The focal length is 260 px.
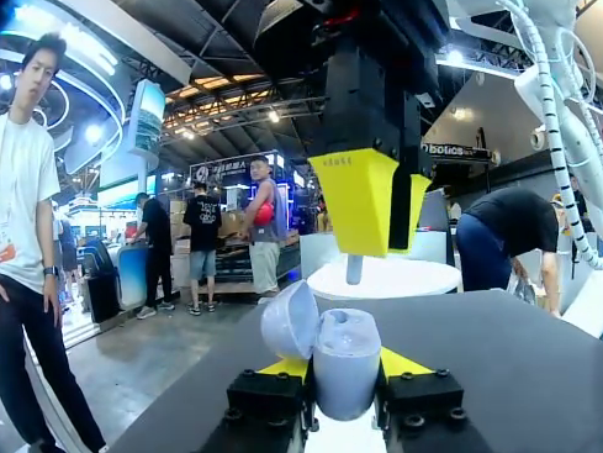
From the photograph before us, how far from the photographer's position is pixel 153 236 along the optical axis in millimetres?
2328

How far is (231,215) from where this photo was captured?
3.143 metres

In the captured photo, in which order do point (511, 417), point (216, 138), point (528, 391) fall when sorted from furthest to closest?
point (216, 138), point (528, 391), point (511, 417)

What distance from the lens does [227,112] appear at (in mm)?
5344

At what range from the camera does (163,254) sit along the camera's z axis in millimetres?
2523

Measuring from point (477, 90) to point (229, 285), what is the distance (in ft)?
16.849

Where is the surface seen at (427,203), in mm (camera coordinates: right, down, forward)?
(814, -167, 1555)

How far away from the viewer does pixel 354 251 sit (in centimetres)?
9.6

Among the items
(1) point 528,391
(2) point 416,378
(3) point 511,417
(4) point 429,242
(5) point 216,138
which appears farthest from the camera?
(5) point 216,138

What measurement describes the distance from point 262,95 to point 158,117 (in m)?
2.957

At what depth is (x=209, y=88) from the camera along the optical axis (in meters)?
5.242

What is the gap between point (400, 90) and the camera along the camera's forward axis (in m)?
0.112

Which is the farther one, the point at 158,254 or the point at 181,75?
the point at 181,75

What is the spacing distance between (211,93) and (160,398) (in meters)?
6.378

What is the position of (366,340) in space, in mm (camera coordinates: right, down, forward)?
(24, 43, 89)

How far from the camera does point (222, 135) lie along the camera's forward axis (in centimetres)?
609.7

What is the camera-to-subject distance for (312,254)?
1.455 m

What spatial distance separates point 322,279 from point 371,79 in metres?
0.949

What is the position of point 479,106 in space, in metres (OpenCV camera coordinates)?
(3.092, -2.317, 3.562)

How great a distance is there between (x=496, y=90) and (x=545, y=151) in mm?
1375

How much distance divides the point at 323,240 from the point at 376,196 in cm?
136.4

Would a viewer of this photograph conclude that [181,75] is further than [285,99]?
No

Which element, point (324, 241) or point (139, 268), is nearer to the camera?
point (324, 241)
